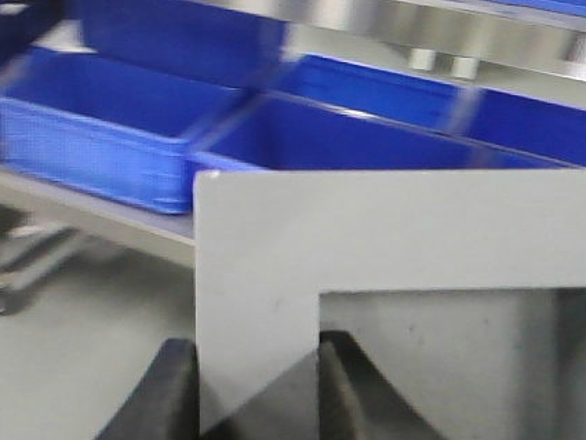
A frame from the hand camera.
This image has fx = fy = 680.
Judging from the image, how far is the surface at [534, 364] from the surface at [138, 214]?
approx. 45.7in
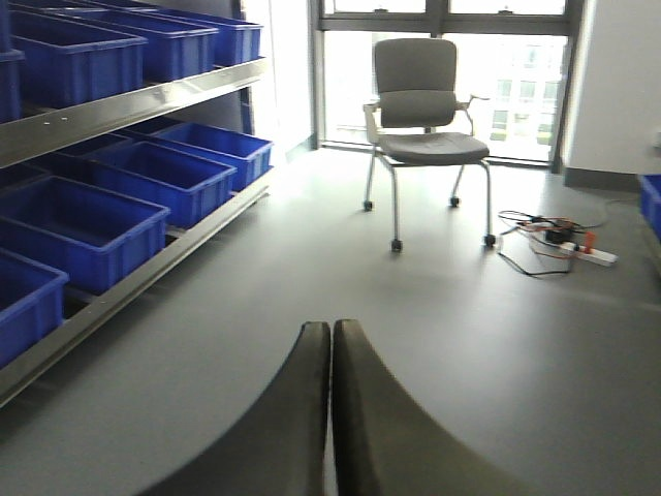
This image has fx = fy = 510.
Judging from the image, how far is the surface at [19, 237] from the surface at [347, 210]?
approx. 65.7in
